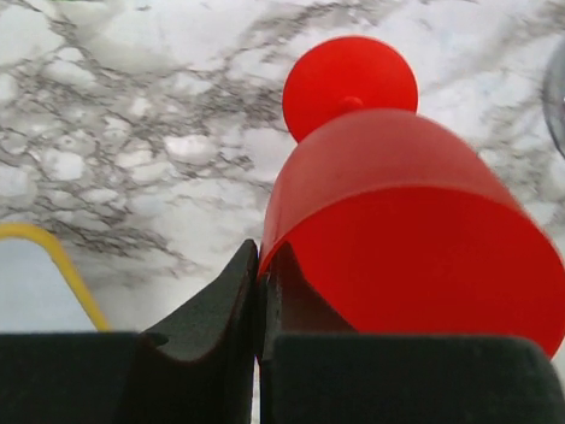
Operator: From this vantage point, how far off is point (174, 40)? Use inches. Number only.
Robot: 13.7
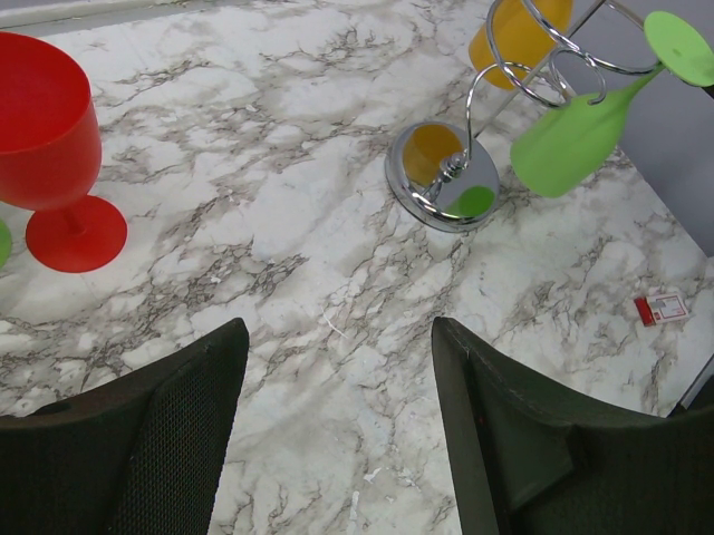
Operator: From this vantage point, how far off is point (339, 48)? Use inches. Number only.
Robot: 22.0
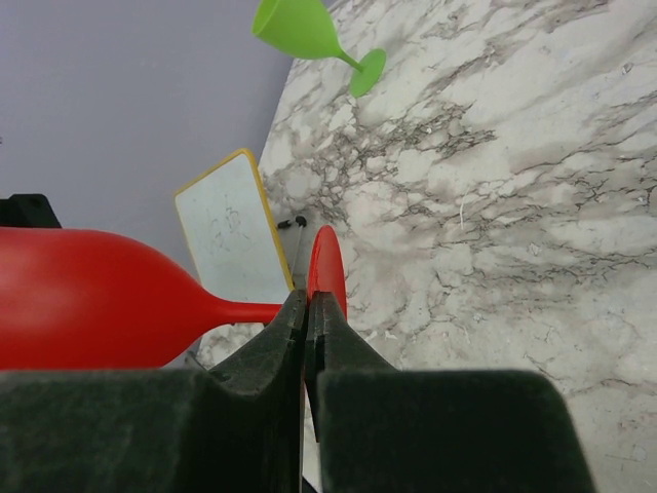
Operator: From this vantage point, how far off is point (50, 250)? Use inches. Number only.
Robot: 6.8
